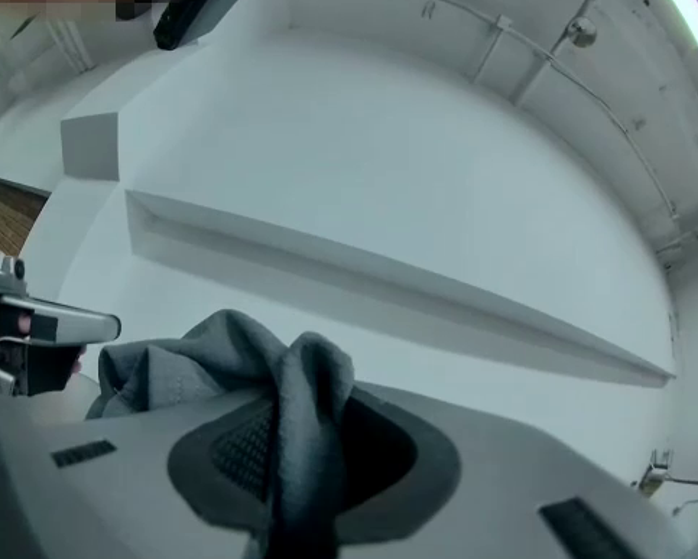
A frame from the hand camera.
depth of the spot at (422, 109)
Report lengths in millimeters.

763

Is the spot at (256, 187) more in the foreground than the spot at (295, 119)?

yes

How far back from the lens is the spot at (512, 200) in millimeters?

686

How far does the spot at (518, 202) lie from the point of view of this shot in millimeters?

690

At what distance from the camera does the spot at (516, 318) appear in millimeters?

663

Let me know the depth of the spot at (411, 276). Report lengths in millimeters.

566

